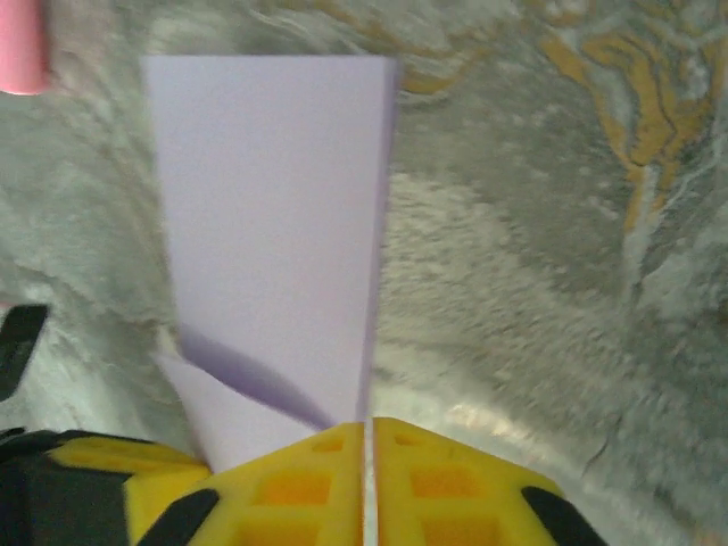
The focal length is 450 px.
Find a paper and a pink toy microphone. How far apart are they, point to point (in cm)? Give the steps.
Paper: pixel (274, 145), depth ≈ 12.3 cm
Pink toy microphone: pixel (21, 22), depth ≈ 19.5 cm
Gap in the image plane ≈ 14.8 cm
Depth gap = 19.5 - 12.3 = 7.2 cm
Total distance = sqrt(gap in the image plane^2 + depth gap^2) = sqrt(14.8^2 + 7.2^2) = 16.5 cm
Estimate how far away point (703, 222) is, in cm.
6.6
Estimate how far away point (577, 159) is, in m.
0.075
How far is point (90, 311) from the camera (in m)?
0.262
